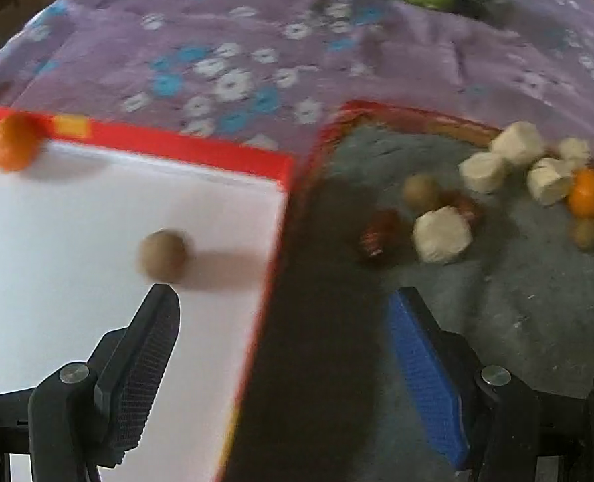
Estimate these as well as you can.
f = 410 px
> How far does the grey mat seen at 522,295 lie from the point of view of this shot?
1: 35.5cm 2: 20.4cm 3: 107.4cm 4: 61.8cm
2
> How far does the brown fruit seen at 162,255 lie from the point of view of this shot?
1: 17.6cm 2: 45.3cm 3: 11.0cm 4: 28.2cm
1
> How far does the red box seen at 288,174 lie from the point of view of this shot?
1: 19.4cm 2: 134.0cm 3: 36.9cm 4: 70.4cm
1
> How far does the orange seen at 15,151 lie from the point of view of this shot?
1: 14.2cm 2: 20.1cm
2
> How far does the point at 468,374 lie from the point of view of this shot?
1: 8.1cm 2: 14.7cm
1
> How far does the point at 338,63 lie from the point of view of this shot?
1: 29.0cm 2: 59.8cm
1
> Ranking the point at 7,396 and the point at 235,177 by distance from the camera, which comes out farther?
1: the point at 7,396 2: the point at 235,177
2
